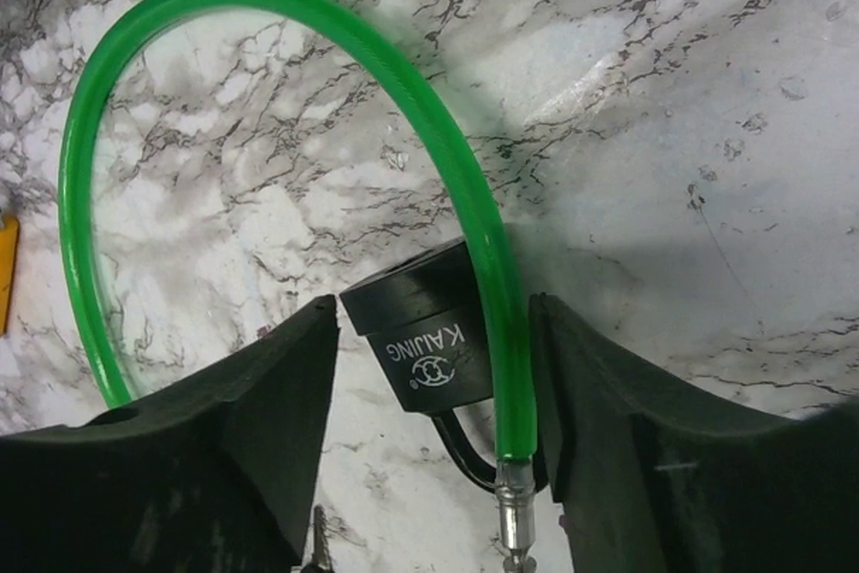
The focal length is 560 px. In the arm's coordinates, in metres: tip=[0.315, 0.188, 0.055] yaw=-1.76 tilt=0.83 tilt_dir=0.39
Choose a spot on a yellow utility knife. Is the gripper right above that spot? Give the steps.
Yellow utility knife: pixel (10, 226)
Going straight down, the gripper lands at: (465, 294)
Error right in the picture ~ -0.350 m
Error up in the picture ~ -0.011 m, ignoring height (the point only appears above the landing spot because of the viewpoint)
Picture right, in the arm's axes = (cos(yaw), sin(yaw)) = (cos(-1.76), sin(-1.76)) = (-0.188, -0.982)
Picture up, in the arm's axes = (-sin(yaw), cos(yaw)) = (0.982, -0.188)
Move = error right * picture right + error up * picture up = -0.350 * (-0.188, -0.982) + (-0.011) * (0.982, -0.188) = (0.055, 0.346) m
Target = tip + move = (0.315, 0.188) + (0.055, 0.346) = (0.370, 0.534) m
Distance to move = sqrt(0.055**2 + 0.346**2) = 0.350 m
Lined up (within 0.02 m)? 0.350 >= 0.02, so no
